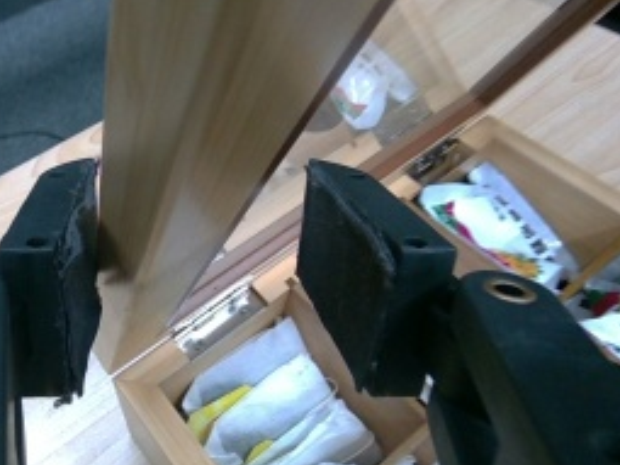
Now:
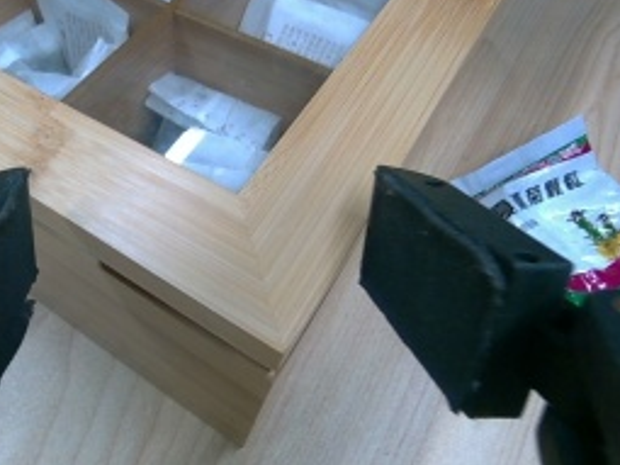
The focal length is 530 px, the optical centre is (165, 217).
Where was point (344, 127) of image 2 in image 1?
out of view
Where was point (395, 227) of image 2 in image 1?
on the gripper
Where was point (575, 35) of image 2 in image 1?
out of view
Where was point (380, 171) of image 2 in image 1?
on the gripper
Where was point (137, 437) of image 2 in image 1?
out of view
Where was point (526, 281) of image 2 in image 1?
on the gripper
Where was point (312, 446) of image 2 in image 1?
out of view
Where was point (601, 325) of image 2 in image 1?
on the gripper
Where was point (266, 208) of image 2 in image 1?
out of view
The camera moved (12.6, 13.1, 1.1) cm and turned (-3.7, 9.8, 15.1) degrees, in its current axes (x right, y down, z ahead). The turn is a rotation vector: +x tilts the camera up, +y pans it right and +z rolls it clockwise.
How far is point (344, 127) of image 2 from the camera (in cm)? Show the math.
Match in image 1: out of view, so can't triangulate
Estimated depth ≈ 10.9 cm
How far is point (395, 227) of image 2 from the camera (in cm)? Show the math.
Match in image 1: it moves with the camera, so can't triangulate
Estimated depth ≈ 8.4 cm
